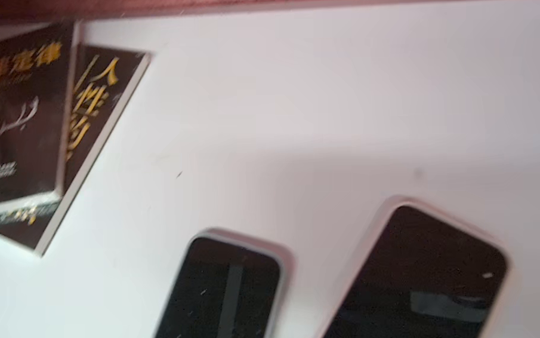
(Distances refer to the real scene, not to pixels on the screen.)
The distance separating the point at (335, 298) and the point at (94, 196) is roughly 20.9 centimeters.
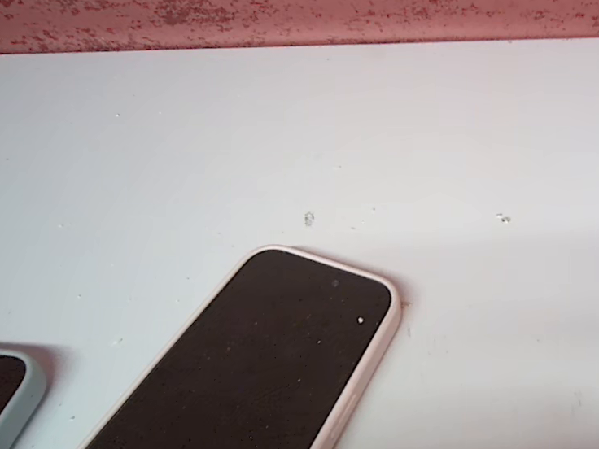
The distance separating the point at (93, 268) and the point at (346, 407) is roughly 15.4 centimeters.
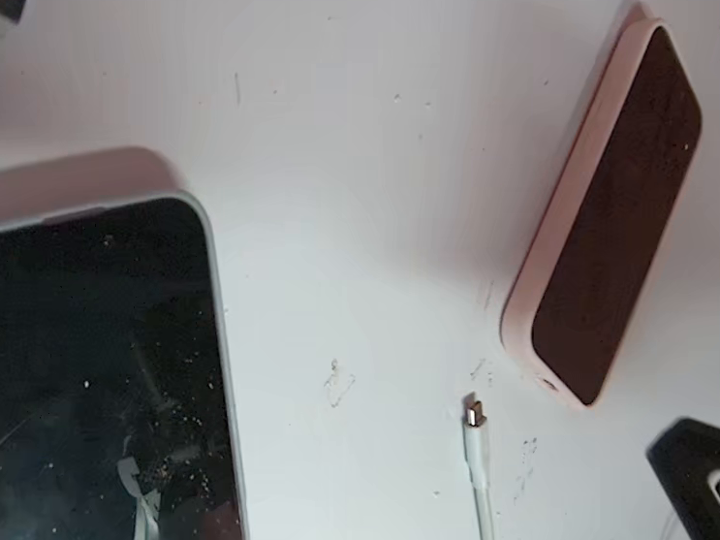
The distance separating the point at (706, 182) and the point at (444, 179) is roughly 21.9 centimeters.
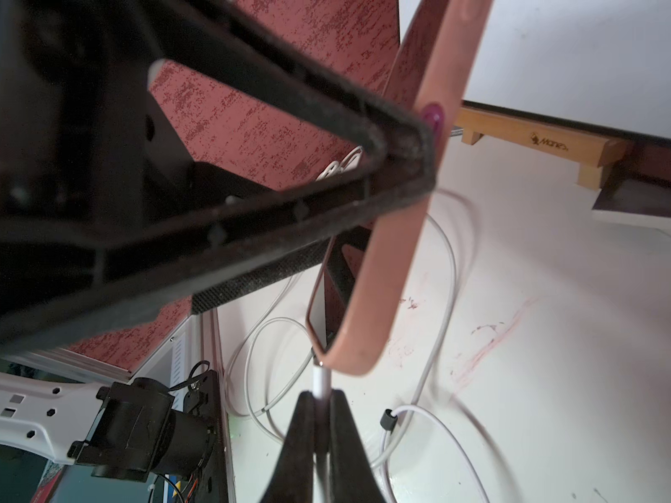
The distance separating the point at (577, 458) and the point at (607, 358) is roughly 6.5 centimeters.
